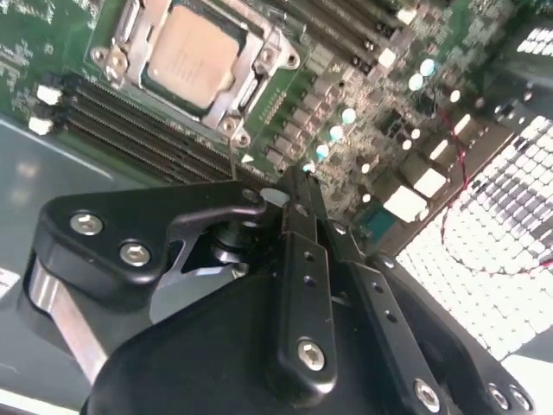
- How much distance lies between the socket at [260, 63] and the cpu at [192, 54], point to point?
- around 3.8 centimeters
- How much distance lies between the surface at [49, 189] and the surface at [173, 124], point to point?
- around 9.4 centimeters
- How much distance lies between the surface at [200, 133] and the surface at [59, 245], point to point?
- around 16.0 centimeters
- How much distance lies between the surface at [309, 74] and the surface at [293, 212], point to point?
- around 11.4 centimeters
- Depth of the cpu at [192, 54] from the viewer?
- around 18.6 centimeters
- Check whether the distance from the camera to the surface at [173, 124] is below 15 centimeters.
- nope
